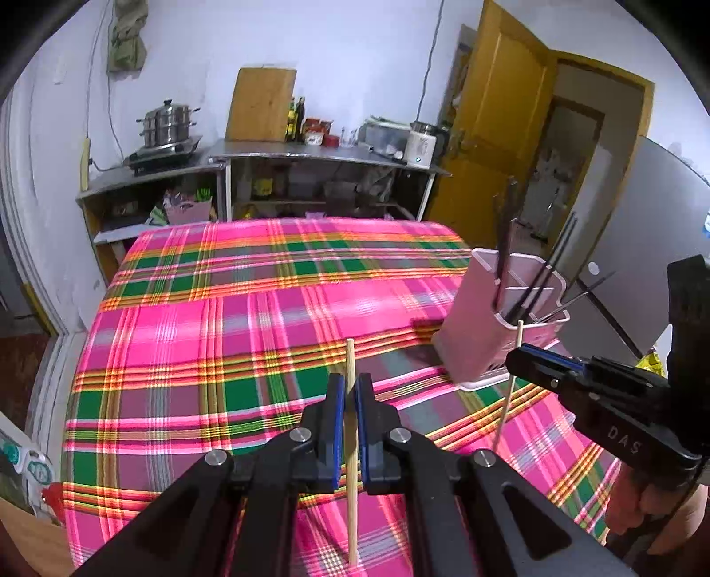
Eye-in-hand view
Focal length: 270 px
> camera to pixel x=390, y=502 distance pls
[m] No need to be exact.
0.20
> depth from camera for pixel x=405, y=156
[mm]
1214
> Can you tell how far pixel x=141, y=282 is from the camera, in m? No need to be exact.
0.34
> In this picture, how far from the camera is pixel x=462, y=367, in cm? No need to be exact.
31
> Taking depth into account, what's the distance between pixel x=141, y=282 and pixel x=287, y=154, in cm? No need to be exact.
92
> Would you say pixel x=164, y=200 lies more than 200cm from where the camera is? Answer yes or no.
no
